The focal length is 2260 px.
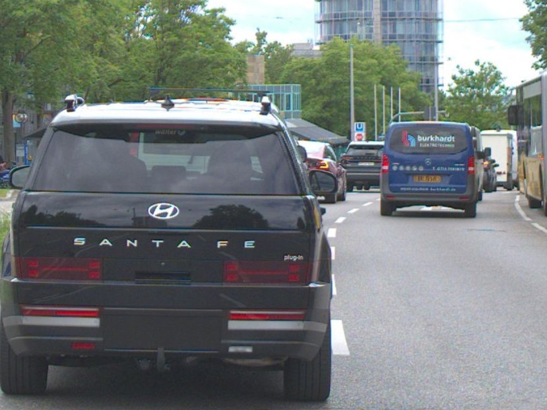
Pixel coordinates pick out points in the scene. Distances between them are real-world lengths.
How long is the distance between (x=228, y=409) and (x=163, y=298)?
3.21 feet

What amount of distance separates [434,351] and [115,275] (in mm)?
5427

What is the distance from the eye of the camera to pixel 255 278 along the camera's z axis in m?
11.7

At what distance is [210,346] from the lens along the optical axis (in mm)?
11708

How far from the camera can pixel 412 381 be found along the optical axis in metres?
14.6

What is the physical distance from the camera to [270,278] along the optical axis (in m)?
11.7

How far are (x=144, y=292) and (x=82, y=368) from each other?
0.51 meters

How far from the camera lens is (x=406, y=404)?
1337 cm

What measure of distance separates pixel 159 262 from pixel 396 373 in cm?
368

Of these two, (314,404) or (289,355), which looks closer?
(289,355)

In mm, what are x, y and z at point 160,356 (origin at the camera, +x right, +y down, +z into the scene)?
(-579, 774, 11590)

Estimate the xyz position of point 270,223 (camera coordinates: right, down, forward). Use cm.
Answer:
(-1, 10, 1168)

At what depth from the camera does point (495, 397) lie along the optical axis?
540 inches

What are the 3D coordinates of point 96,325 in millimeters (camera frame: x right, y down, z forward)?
(-909, 620, 11633)

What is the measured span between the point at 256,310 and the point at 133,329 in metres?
0.66

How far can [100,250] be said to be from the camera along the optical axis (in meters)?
11.6

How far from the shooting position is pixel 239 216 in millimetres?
11574

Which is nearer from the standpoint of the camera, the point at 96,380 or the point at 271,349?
the point at 271,349

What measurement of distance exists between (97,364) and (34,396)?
1.83 feet

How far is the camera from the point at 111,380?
12.5m
